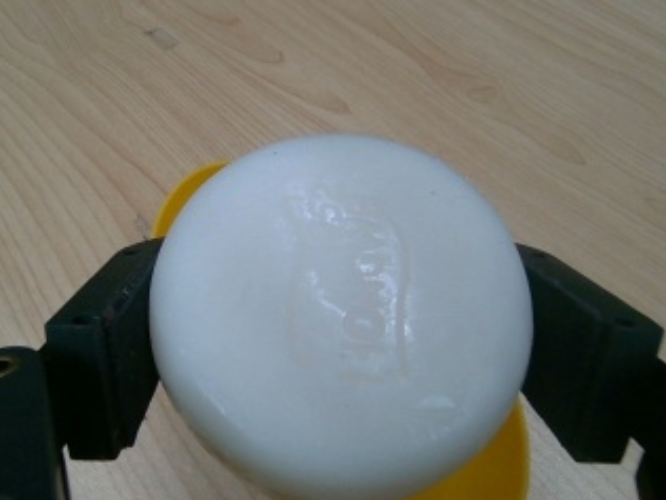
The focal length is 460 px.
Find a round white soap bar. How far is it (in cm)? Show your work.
Location: (342, 317)
Opposite edges: (150, 319), (530, 319)
Size in the image = 530 - 150 = 380 px
True size ≈ 6.3 cm
Distance = focal length · true size / size in the image = 460 · 6.3 / 380 = 7.6 cm
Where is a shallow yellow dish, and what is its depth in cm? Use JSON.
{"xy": [490, 482], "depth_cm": 11.1}
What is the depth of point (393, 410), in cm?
6.6
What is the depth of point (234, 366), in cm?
7.0
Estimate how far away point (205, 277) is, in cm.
7.6
